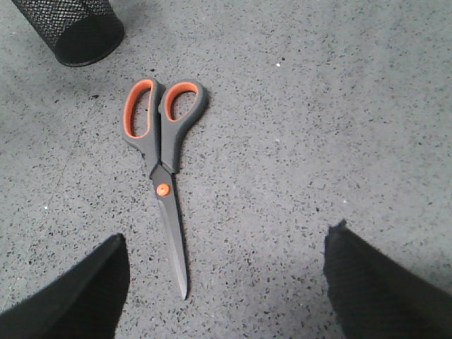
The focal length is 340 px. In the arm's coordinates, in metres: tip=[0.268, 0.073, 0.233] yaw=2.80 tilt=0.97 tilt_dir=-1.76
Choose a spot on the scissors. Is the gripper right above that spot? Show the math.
Scissors: pixel (159, 145)
Spot straight below the gripper: (274, 317)
Offset right in the picture ≈ -0.080 m
Offset up in the picture ≈ 0.135 m
Picture right, in the arm's axes = (cos(yaw), sin(yaw)) = (cos(2.80), sin(2.80)) = (-0.942, 0.335)
Picture up, in the arm's axes = (-sin(yaw), cos(yaw)) = (-0.335, -0.942)
Move = offset right × picture right + offset up × picture up = -0.080 × (-0.942, 0.335) + 0.135 × (-0.335, -0.942) = (0.030, -0.154) m
Target = tip + move = (0.268, 0.073) + (0.030, -0.154) = (0.298, -0.081) m
Distance to move = √(0.030² + (-0.154)²) = 0.157 m
Lined up (within 0.02 m)? 0.157 ≥ 0.02, so no
